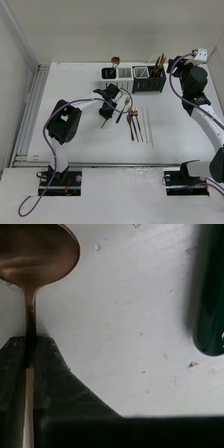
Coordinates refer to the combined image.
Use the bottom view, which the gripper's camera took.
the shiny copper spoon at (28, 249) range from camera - 11.8 centimetres
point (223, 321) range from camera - 13.9 centimetres
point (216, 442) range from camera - 3.5 centimetres
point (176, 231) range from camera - 12.7 centimetres
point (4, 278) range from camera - 12.4 centimetres
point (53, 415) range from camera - 7.9 centimetres
